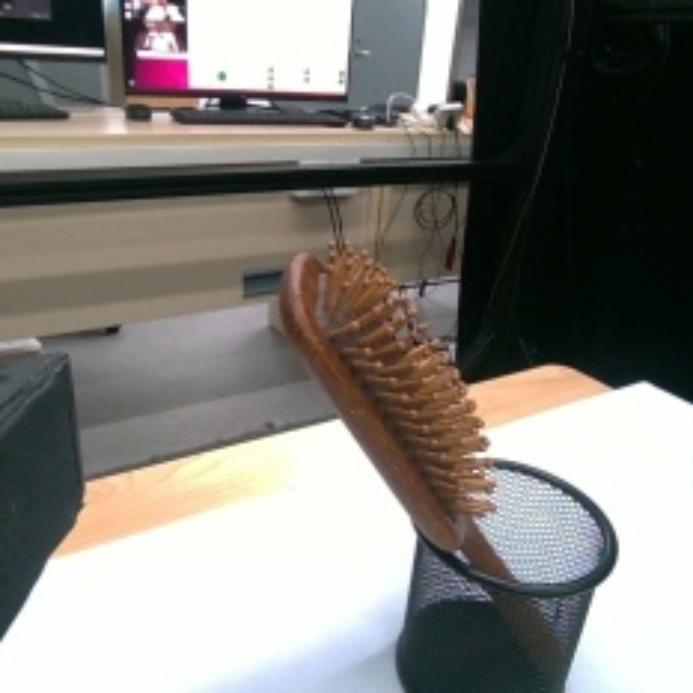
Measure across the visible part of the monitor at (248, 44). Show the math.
Physical size ≈ 59.8 cm
Edges: (123, 44), (349, 44)
Apparent size = 349 - 123 = 226 px
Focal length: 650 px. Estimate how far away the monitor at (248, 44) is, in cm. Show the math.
Distance from the camera = focal length * physical size / apparent size = 650 * 59.8 / 226 = 172.0 cm
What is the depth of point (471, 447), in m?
0.25
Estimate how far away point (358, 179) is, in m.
1.24
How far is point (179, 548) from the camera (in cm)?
39.8
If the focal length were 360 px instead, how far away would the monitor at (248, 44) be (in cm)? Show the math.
Distance from the camera = focal length * physical size / apparent size = 360 * 59.8 / 226 = 95.3 cm
